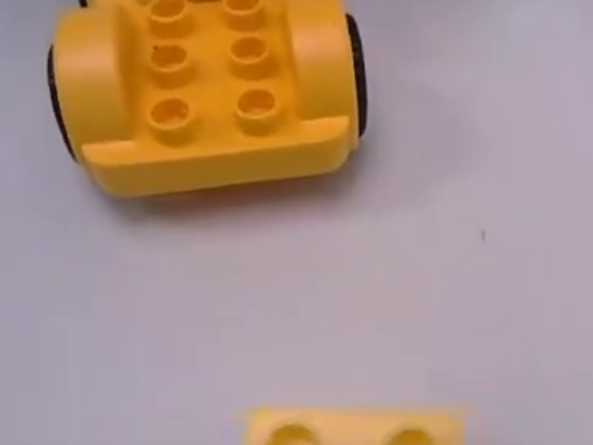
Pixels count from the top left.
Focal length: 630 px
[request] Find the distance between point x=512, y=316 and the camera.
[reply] approximately 12.1 centimetres
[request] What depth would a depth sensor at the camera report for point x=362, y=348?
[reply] approximately 11.9 centimetres
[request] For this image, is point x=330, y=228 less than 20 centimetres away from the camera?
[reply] yes
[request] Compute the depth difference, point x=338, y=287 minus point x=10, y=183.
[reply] approximately -2.2 centimetres
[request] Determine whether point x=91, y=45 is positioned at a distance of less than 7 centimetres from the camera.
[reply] no
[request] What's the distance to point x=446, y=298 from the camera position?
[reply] approximately 12.4 centimetres
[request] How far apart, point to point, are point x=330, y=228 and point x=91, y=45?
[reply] approximately 5.8 centimetres
